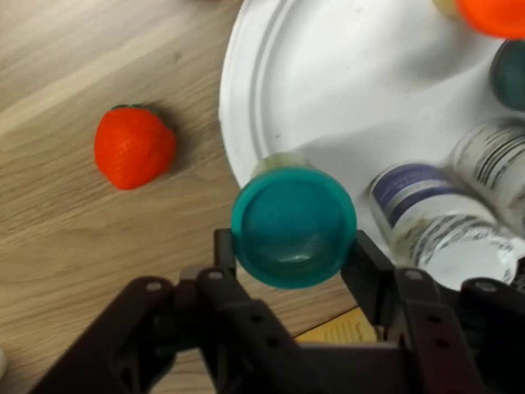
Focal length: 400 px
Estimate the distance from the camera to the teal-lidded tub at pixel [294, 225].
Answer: roughly 16.5 centimeters
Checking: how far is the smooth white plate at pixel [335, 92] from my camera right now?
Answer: roughly 22.6 centimeters
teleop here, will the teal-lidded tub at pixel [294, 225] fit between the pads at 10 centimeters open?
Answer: yep
